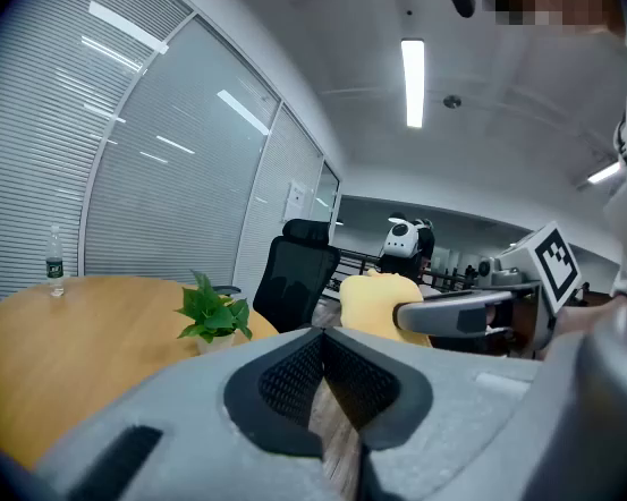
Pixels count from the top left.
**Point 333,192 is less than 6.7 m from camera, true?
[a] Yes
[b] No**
[a]

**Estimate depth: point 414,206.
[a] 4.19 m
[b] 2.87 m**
[b]

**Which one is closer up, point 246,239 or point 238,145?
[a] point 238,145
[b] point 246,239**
[a]

